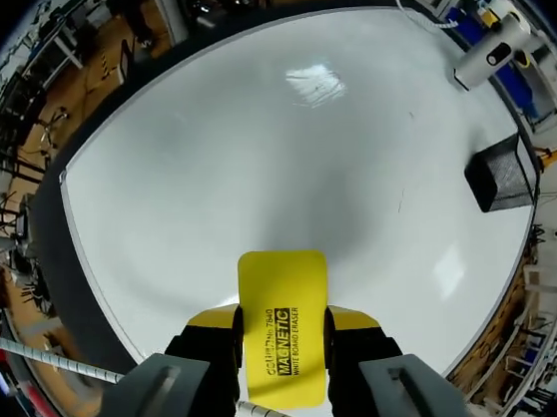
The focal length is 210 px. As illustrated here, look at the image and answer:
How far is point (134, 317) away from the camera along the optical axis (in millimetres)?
167

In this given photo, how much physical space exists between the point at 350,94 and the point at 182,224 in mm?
232

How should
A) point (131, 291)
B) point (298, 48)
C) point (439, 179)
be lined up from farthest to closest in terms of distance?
1. point (298, 48)
2. point (439, 179)
3. point (131, 291)

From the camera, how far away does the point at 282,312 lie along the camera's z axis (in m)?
0.098

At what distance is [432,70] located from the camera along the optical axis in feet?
0.759

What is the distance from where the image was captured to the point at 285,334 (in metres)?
0.095

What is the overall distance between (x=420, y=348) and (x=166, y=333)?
289 millimetres

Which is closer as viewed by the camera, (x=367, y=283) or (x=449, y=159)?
(x=367, y=283)

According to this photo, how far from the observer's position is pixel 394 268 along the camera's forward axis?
7.14 inches

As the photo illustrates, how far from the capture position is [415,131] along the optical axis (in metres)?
0.207

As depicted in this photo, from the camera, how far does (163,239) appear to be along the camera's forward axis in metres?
0.182

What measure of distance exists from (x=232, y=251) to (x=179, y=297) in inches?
2.84

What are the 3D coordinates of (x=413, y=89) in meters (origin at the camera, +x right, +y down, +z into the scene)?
(0.191, -0.173, 0.219)

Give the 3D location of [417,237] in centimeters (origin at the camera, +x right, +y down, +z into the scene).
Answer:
(14.7, 3.0, 18.7)

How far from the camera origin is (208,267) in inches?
7.04

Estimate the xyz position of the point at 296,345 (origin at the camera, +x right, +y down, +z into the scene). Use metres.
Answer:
(0.009, 0.071, 0.093)

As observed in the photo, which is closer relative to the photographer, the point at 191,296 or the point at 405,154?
the point at 191,296

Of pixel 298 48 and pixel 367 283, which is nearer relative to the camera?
pixel 367 283

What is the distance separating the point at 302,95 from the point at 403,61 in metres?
0.204

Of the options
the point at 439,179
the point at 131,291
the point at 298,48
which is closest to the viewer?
the point at 131,291

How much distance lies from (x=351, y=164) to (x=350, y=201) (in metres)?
0.038

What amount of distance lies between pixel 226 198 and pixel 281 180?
0.176 ft

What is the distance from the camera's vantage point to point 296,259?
4.19 inches
